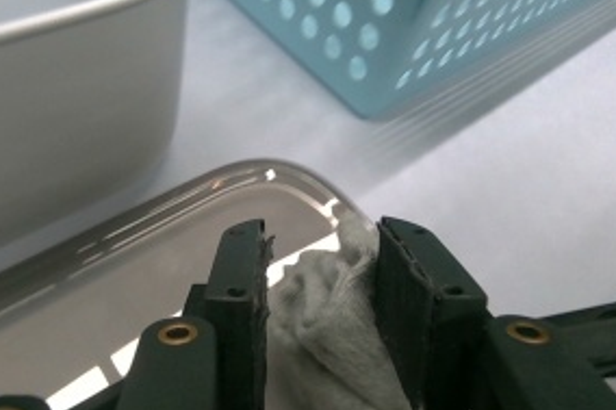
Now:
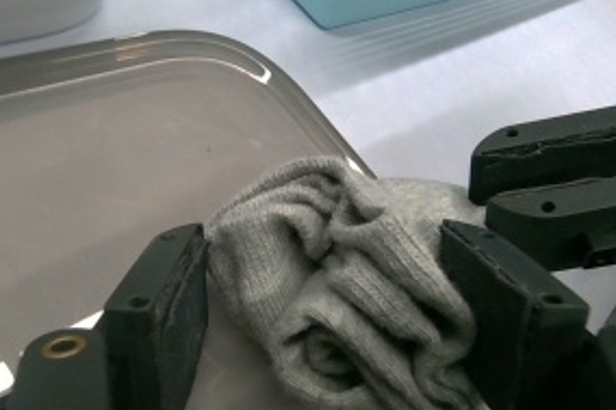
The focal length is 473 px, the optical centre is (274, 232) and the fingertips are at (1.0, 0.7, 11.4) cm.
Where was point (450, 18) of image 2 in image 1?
[489, 75]
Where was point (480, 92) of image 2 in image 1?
[526, 151]
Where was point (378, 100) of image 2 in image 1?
[421, 185]
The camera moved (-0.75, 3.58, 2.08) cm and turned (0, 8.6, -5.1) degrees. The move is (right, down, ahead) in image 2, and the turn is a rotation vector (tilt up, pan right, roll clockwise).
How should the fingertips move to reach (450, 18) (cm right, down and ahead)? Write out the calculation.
In image 1: (489, 75)
Lens distortion: small
Corrected for the turn = (489, 75) rotated by (0, -8.6, 5.1) degrees = (420, 99)
Parallax in y = 99 - 18 = 81 px
Pixels from centre = 99 - 232 = -133 px
Depth = (focal length * move down - pixels from centre * move ahead) / parallax = (473 * 3.58 - (-133) * 2.08) / 81 = (1693.34 - (-276.64)) / 81 = 1969.98 / 81 = 24.3 cm
Right of the camera = (x - centre x) * depth / focal length = (450 - 274) * 24.3 / 473 = 9.0 cm
Down from the camera = (y - centre y) * depth / focal length = (18 - 232) * 24.3 / 473 = -11.0 cm
From the fingertips = (right, down, depth) - fingertips = (9.0, -11.0, 24.3) - (1.0, 0.7, 11.4) = (8.0, -11.7, 12.9) cm
Between the fingers? no
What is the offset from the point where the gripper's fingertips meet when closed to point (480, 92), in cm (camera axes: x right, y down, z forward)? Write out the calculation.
In image 1: (526, 151)
Lens distortion: small
Corrected for the turn = (526, 151) rotated by (0, -8.6, 5.1) degrees = (447, 174)
Parallax in y = 174 - 92 = 82 px
Pixels from centre = 174 - 232 = -58 px
Depth = (focal length * move down - pixels from centre * move ahead) / parallax = (473 * 3.58 - (-58) * 2.08) / 82 = (1693.34 - (-120.64)) / 82 = 1813.98 / 82 = 22.1 cm
Right of the camera = (x - centre x) * depth / focal length = (480 - 274) * 22.1 / 473 = 9.6 cm
Down from the camera = (y - centre y) * depth / focal length = (92 - 232) * 22.1 / 473 = -6.5 cm
From the fingertips = (right, down, depth) - fingertips = (9.6, -6.5, 22.1) - (1.0, 0.7, 11.4) = (8.6, -7.2, 10.7) cm
Between the fingers? no
